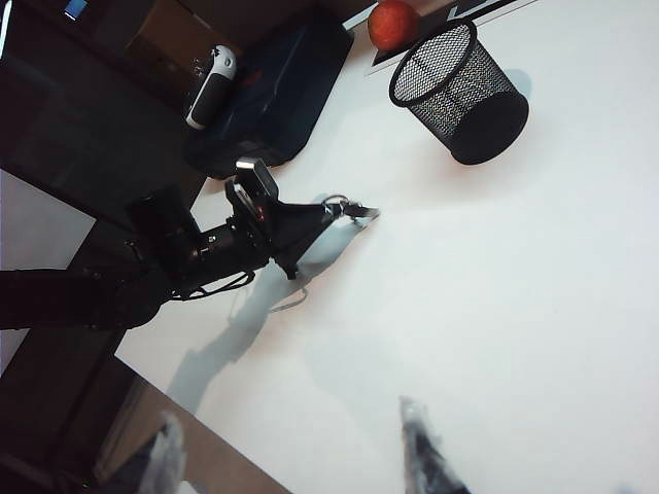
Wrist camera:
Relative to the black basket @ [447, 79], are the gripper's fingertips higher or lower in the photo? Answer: The gripper's fingertips are lower in the photo.
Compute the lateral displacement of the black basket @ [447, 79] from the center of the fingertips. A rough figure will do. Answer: Just about 9 centimeters right.
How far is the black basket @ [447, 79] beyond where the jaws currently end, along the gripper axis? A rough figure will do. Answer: The black basket @ [447, 79]: 34 centimeters.
